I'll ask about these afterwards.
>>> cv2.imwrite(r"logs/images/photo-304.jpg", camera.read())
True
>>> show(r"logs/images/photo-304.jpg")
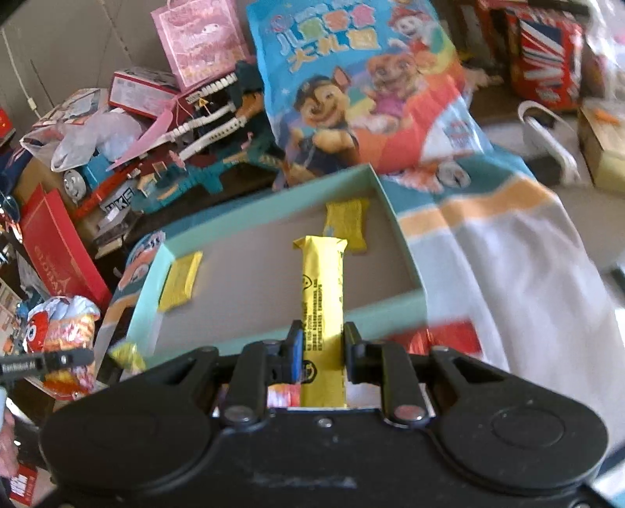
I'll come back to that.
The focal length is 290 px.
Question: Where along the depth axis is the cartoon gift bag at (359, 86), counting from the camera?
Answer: Around 44.0 cm.

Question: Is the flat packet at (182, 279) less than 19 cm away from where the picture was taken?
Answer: No.

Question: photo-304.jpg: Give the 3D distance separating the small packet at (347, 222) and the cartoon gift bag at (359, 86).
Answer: Around 26.3 cm.

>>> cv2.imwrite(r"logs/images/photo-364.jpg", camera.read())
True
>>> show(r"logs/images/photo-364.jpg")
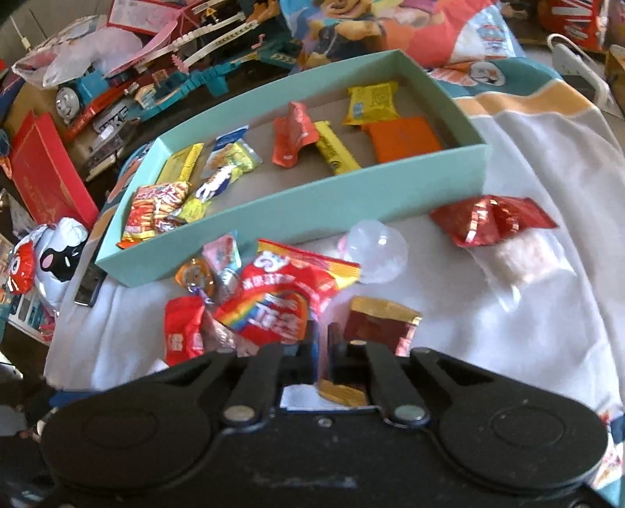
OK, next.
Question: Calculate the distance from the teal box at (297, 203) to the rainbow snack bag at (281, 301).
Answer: Around 6.8 cm.

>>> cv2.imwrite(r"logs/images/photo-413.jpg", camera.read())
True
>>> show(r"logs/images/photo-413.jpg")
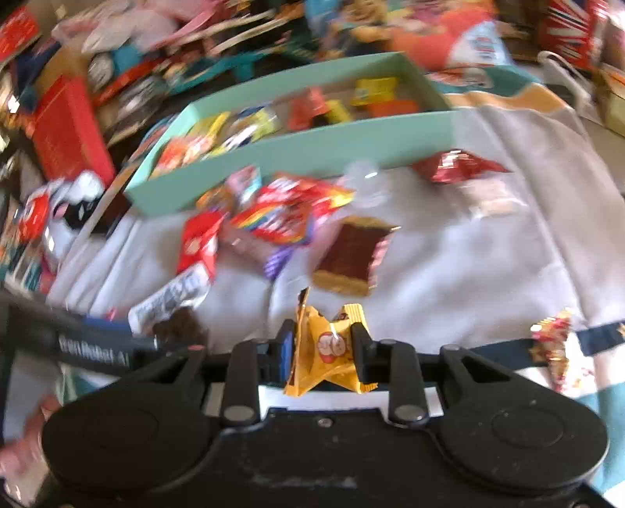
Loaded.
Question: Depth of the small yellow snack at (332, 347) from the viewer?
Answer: Around 12.2 cm.

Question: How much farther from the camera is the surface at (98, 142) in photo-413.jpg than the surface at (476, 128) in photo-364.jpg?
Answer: 41.5 cm.

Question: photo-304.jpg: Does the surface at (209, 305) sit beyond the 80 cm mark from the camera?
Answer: No.

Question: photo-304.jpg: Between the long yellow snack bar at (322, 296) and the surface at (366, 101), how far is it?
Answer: Around 40.7 cm.

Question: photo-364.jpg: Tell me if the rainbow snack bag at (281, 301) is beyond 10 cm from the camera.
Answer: Yes.

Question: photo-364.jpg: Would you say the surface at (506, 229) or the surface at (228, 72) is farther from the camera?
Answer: The surface at (228, 72).

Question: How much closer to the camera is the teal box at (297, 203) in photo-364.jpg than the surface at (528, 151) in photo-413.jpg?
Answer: 4.6 cm.

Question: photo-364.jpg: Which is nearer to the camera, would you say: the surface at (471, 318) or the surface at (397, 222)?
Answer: The surface at (471, 318).

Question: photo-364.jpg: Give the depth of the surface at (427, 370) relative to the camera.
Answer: Around 7.2 cm.

